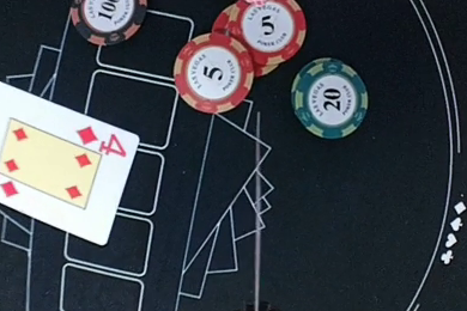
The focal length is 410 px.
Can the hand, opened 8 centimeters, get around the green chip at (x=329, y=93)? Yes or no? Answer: yes
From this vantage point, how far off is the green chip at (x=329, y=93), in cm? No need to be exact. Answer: 21 centimeters
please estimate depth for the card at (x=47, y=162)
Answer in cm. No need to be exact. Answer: 20 centimeters
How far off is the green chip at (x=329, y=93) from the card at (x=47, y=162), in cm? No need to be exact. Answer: 15 centimeters
